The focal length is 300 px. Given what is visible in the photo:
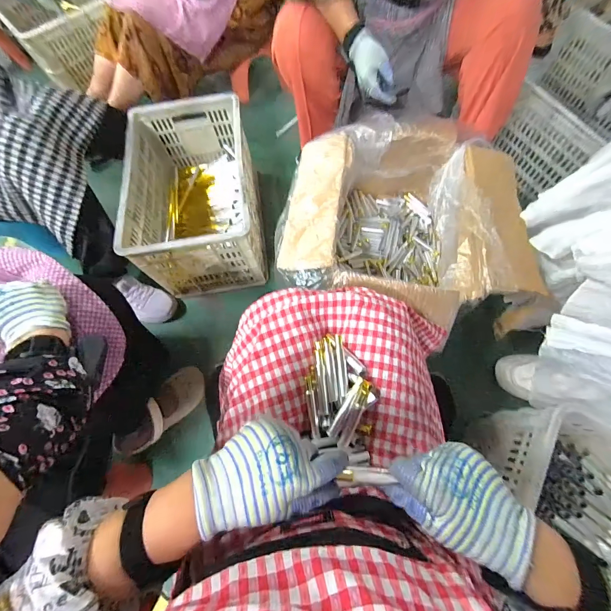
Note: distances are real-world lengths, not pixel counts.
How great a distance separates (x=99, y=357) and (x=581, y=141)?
3.577 feet

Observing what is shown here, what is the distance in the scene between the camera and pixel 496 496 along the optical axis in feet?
0.905

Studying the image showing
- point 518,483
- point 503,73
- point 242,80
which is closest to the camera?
point 518,483

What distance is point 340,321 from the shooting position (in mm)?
480

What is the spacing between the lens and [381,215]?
888 millimetres

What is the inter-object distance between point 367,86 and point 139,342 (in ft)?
2.573

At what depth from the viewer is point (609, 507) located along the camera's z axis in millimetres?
522

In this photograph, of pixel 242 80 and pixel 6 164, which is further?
pixel 242 80

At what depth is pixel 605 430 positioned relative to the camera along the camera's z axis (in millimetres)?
470

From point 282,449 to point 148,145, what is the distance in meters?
0.946

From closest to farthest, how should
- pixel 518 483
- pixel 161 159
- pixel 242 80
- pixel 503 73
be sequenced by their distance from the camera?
pixel 518 483, pixel 503 73, pixel 161 159, pixel 242 80

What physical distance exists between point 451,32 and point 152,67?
874mm

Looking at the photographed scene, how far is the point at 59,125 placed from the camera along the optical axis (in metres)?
0.650

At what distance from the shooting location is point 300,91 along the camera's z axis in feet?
2.492

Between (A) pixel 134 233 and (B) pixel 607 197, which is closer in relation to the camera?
(B) pixel 607 197

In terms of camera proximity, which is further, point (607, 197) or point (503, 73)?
point (503, 73)

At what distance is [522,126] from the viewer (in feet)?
2.703

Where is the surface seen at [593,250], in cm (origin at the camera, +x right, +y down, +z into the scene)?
(45.6, -8.8, 47.4)

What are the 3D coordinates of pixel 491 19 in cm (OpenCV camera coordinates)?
(41.2, -63.4, 66.4)

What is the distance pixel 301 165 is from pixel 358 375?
535 millimetres

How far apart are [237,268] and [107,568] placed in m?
0.651

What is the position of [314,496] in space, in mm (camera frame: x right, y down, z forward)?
(8, 176, 276)

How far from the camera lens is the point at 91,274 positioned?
756 mm
